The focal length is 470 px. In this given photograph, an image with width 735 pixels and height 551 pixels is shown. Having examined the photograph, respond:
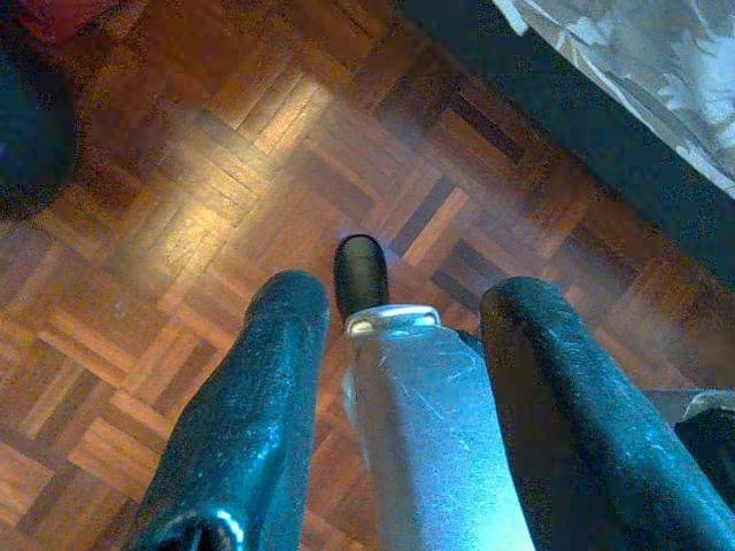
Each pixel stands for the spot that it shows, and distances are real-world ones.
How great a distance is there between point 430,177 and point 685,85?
1.031 feet

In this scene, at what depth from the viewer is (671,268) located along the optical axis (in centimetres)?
68.5

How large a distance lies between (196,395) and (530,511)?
0.055 m

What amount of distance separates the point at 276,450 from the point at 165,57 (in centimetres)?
67.2

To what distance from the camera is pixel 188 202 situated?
621mm

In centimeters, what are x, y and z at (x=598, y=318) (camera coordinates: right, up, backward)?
(33.7, -6.4, -68.6)

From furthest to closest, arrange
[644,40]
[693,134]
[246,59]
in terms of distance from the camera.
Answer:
[246,59], [693,134], [644,40]

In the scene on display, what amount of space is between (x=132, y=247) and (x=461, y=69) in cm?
50.5

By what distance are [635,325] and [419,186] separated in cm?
38.4

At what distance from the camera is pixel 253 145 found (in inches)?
24.35

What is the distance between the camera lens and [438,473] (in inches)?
5.15

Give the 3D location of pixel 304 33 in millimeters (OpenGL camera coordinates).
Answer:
(-87, 317, -609)

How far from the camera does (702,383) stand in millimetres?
708

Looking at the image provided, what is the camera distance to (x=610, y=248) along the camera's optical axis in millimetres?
674

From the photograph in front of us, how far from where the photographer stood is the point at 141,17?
1.948ft

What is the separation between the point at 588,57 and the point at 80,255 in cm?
64.7

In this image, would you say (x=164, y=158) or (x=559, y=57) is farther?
(x=164, y=158)

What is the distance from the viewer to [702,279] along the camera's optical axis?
68.9 centimetres

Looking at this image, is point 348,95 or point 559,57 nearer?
point 559,57

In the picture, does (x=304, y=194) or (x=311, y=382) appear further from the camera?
(x=304, y=194)

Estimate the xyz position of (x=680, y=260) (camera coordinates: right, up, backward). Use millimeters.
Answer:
(458, 22, -684)

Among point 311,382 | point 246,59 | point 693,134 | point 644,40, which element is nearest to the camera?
point 311,382

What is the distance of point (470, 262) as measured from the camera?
2.171 feet
